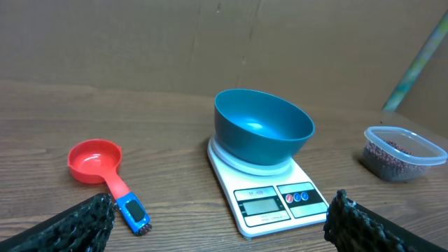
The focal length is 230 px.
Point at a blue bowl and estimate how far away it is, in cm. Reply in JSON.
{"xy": [263, 127], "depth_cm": 44.8}
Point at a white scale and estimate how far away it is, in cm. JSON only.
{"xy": [277, 203], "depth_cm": 32.0}
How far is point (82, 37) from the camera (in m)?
0.485
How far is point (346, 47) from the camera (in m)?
0.707
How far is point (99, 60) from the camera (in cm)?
51.8
